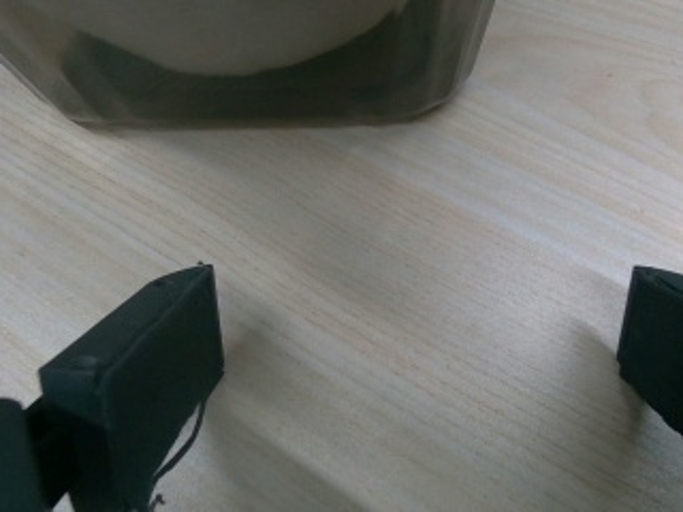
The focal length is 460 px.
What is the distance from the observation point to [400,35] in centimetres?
10.4

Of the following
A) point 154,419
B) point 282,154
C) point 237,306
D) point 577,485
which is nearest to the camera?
point 154,419

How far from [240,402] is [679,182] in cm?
12.5

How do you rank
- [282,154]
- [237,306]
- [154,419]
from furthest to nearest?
[282,154] → [237,306] → [154,419]

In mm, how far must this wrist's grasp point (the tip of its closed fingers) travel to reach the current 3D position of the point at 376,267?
11

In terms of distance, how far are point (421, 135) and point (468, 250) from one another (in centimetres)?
3.8

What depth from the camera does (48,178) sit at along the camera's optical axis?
5.16 inches

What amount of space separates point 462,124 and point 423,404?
79mm

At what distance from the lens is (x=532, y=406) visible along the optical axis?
0.312ft

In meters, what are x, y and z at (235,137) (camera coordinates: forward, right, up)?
(0.134, -0.030, 0.034)

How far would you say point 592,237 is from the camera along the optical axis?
112mm

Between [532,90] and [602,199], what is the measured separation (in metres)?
0.04

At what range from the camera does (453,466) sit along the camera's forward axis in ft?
0.30

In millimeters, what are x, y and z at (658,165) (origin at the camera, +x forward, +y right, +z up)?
(121, 88, 25)

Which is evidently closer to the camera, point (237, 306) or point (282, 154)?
point (237, 306)

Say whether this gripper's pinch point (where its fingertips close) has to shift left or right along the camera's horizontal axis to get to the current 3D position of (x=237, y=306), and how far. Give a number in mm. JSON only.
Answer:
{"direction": "left", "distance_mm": 42}

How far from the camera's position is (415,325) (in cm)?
10.5

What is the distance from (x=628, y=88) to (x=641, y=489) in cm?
11.2

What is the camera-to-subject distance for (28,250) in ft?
0.40

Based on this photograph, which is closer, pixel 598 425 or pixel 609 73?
pixel 598 425

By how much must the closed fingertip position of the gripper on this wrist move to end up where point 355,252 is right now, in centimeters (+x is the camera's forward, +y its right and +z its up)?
(0.4, -1.4, 0.9)

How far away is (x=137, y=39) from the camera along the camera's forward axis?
0.341 ft

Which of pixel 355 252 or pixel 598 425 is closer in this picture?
pixel 598 425

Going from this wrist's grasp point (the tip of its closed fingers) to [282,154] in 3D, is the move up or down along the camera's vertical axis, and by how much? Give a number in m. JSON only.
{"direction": "up", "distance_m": 0.037}

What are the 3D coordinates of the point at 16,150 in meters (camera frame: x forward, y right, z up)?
(0.136, -0.091, 0.030)

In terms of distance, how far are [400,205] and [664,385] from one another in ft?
0.23

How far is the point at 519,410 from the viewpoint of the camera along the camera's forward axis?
3.73 inches
